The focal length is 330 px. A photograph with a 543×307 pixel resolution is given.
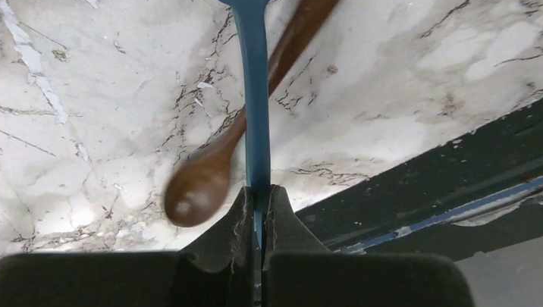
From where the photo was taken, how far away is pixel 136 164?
180mm

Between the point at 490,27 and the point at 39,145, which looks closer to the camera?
the point at 490,27

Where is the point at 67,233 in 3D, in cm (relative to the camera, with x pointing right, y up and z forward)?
(-14.6, -5.7, 23.7)

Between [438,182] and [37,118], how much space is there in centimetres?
21.0

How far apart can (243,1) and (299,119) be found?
0.228 ft

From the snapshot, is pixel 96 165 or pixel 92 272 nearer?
pixel 92 272

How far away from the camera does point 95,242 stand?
0.24 metres

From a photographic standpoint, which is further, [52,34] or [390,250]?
[390,250]

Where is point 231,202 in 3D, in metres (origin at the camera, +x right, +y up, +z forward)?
(-0.023, -0.029, 0.196)

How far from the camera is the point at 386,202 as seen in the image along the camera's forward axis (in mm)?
198

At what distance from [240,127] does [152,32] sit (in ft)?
0.18

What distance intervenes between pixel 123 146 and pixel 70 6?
7.1cm

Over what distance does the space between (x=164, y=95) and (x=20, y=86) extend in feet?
0.21

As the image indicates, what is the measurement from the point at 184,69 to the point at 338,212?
12.8 centimetres

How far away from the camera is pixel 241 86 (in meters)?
0.14

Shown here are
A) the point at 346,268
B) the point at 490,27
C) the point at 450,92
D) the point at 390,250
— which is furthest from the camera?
the point at 390,250

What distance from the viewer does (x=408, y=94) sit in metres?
0.14

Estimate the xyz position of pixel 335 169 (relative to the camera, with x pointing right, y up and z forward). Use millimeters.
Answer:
(35, -9, 177)

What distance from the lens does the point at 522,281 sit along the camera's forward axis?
26.5cm

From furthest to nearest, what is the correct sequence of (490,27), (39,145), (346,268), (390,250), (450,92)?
(390,250) > (39,145) > (450,92) > (490,27) > (346,268)

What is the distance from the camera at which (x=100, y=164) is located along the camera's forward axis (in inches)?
7.12

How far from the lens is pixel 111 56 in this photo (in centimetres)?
13.3

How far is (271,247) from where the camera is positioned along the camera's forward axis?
0.262ft
